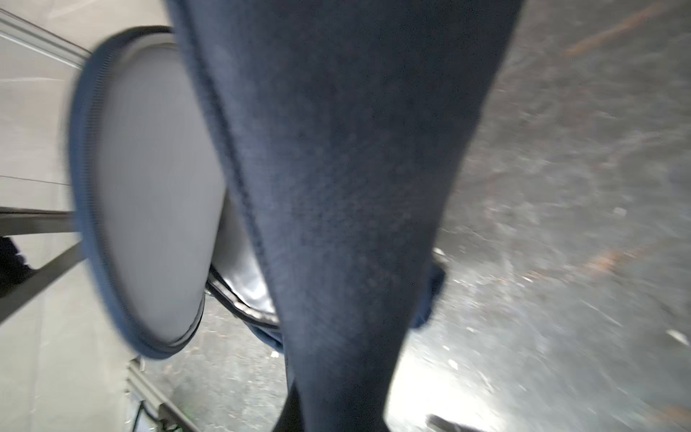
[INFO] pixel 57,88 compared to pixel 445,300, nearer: Pixel 445,300
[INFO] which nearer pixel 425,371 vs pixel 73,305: Pixel 425,371
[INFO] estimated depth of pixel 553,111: 216 mm
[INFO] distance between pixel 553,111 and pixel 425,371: 265 mm
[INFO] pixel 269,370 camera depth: 379 mm
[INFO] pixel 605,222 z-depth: 194 mm
